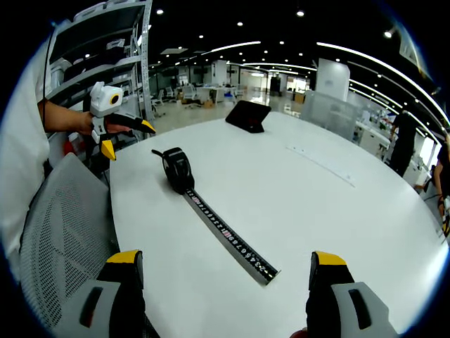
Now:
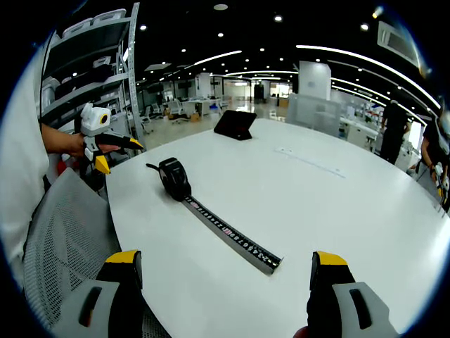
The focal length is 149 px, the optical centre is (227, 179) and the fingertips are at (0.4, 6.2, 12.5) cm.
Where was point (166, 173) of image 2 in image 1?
[169, 164]
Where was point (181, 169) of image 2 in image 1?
[185, 161]
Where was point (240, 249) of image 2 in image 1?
[238, 255]
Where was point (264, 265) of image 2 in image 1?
[260, 275]
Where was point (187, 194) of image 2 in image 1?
[189, 187]
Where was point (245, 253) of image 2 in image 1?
[242, 260]
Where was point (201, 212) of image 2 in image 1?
[202, 209]
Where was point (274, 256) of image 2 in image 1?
[271, 267]
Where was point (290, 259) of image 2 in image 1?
[288, 271]
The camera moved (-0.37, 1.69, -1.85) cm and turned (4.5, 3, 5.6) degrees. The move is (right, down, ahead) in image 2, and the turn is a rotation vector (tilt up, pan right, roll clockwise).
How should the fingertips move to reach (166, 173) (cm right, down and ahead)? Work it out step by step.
In image 1: (169, 164)
Lens distortion: small
Without the rotation = (169, 164) rotated by (-4.5, -3, -5.6) degrees = (159, 182)
Parallax in y = 182 − 173 = 9 px, too small to triangulate
Depth ≈ 30.6 cm
Right of the camera ≈ -13.3 cm
Down from the camera ≈ -1.3 cm
From the fingertips = (right, down, depth) − fingertips = (-13.3, -1.3, 30.6) − (0.4, 6.2, 12.5) = (-13.7, -7.5, 18.1) cm
Between the fingers? no
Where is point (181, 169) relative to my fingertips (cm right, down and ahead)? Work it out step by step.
In image 1: (185, 161)
Lens distortion: small
Without the rotation = (185, 161) rotated by (-4.5, -3, -5.6) degrees = (176, 177)
Parallax in y = 177 − 169 = 8 px, too small to triangulate
Depth ≈ 30.7 cm
Right of the camera ≈ -9.8 cm
Down from the camera ≈ -2.1 cm
From the fingertips = (right, down, depth) − fingertips = (-9.8, -2.1, 30.7) − (0.4, 6.2, 12.5) = (-10.2, -8.3, 18.2) cm
Between the fingers? no
